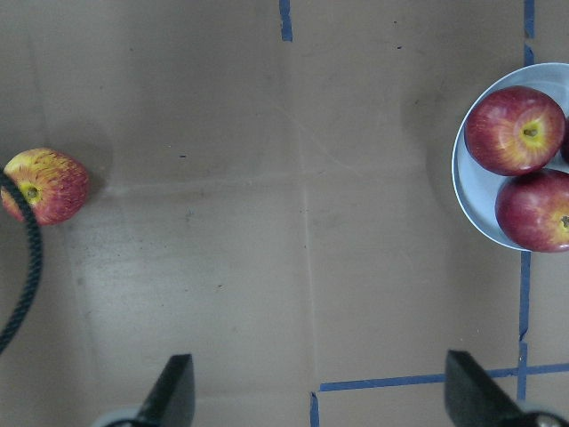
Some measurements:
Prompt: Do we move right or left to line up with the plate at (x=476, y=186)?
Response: right

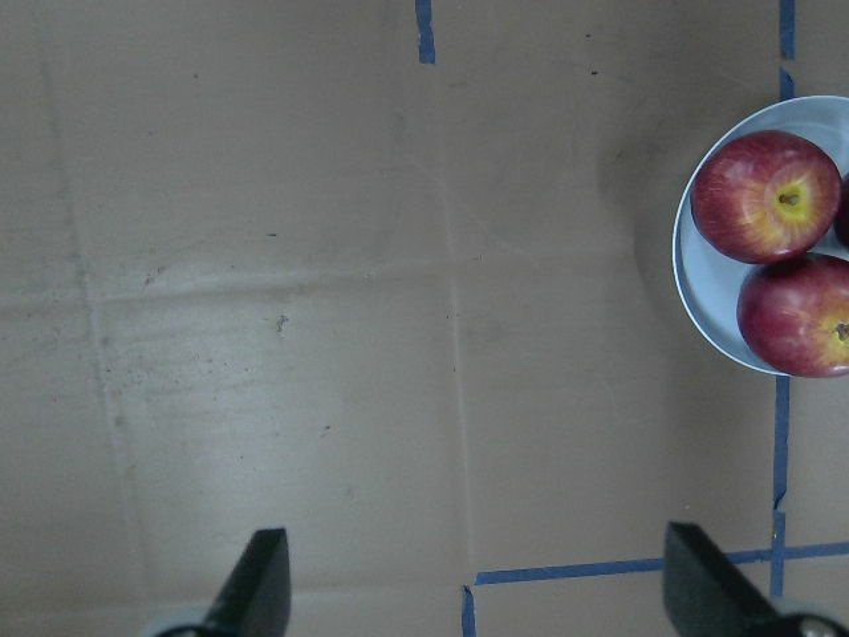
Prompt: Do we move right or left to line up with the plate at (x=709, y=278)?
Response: right

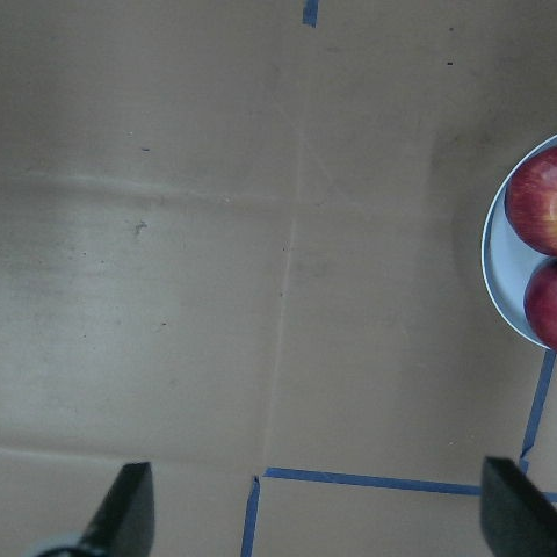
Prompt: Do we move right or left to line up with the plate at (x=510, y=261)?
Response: right

